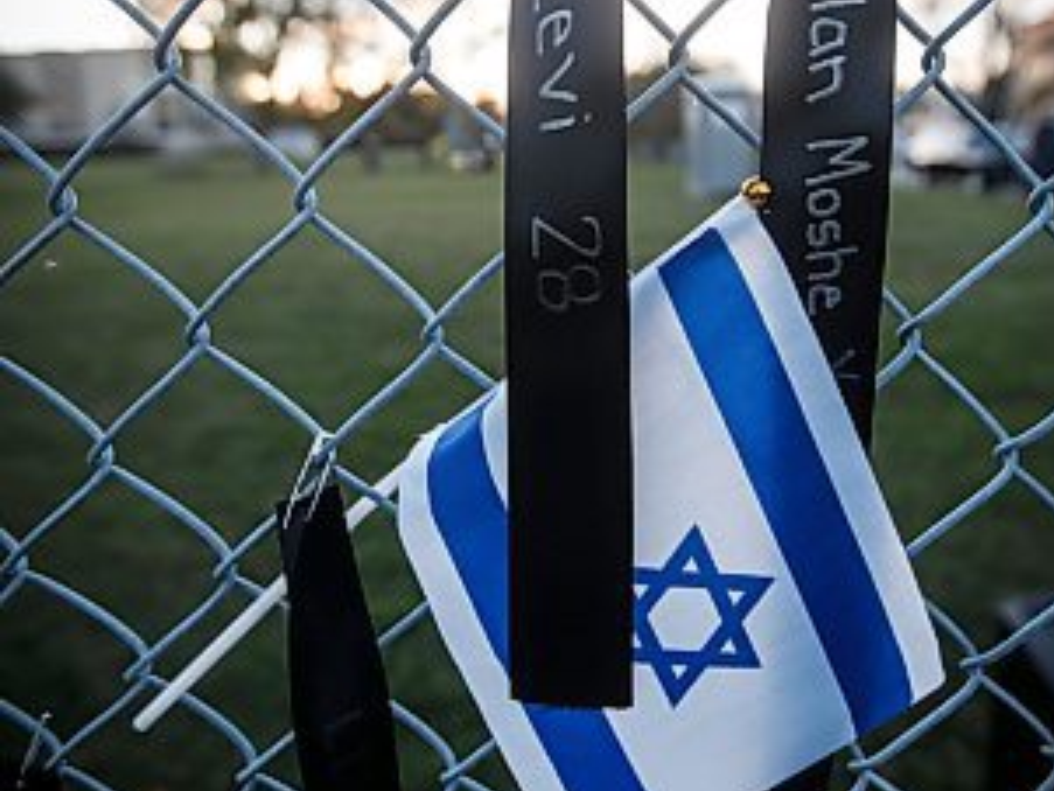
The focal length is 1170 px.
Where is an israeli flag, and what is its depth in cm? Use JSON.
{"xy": [709, 565], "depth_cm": 29.8}
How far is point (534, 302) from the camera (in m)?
0.269
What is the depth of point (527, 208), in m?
0.265
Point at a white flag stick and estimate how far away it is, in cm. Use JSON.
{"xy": [246, 621], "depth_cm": 29.3}
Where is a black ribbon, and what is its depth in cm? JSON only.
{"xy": [569, 159], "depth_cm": 26.0}
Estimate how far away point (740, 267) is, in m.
0.289
